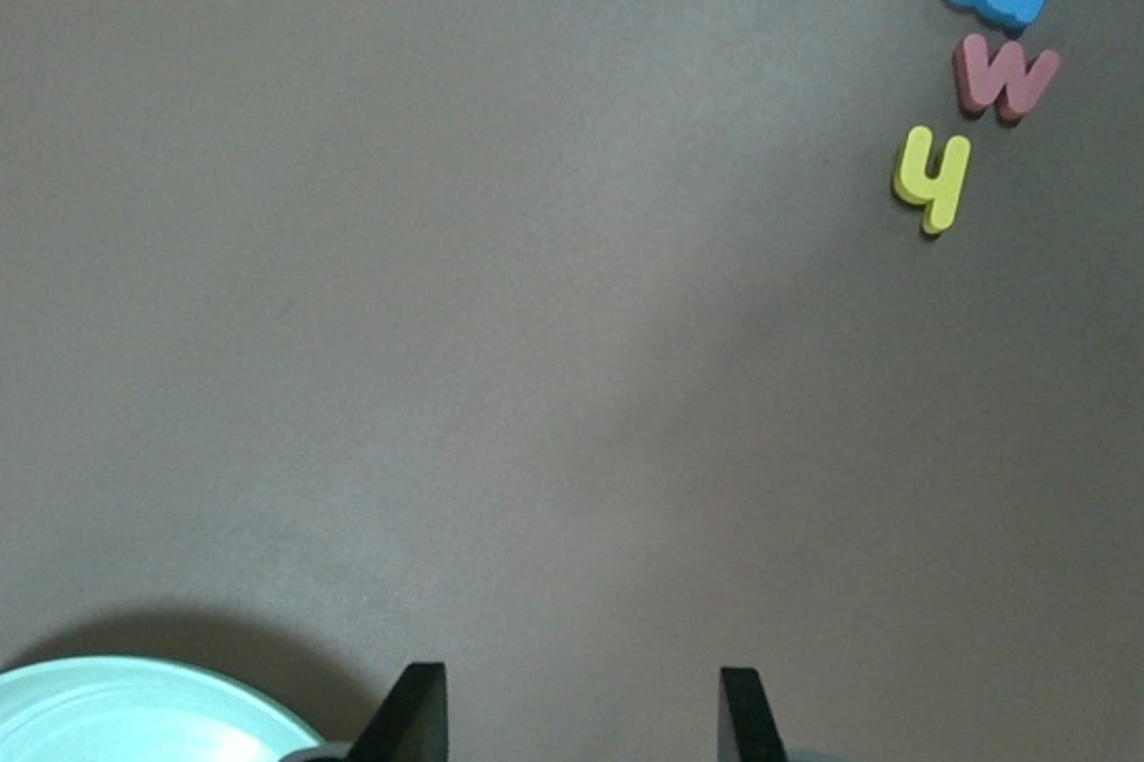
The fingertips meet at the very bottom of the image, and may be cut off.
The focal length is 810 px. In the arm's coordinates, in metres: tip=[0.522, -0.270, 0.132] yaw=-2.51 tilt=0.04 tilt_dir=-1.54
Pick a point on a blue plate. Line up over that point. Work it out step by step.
Blue plate: pixel (57, 733)
Where the gripper would land: (596, 571)
Gap right in the image: about -0.200 m
Gap up in the image: about -0.055 m
Image right, in the arm's axes = (cos(yaw), sin(yaw)) = (cos(-2.51), sin(-2.51)) = (-0.807, -0.590)
Image up, in the arm's axes = (-sin(yaw), cos(yaw)) = (0.590, -0.807)
Move = gap right * image right + gap up * image up = -0.200 * (-0.807, -0.590) + (-0.055) * (0.590, -0.807) = (0.129, 0.162) m
Target = tip + move = (0.522, -0.270) + (0.129, 0.162) = (0.651, -0.108) m
Distance to move = sqrt(0.129^2 + 0.162^2) = 0.207 m
Lined up before moving (within 0.02 m)? 0.207 >= 0.02, so no
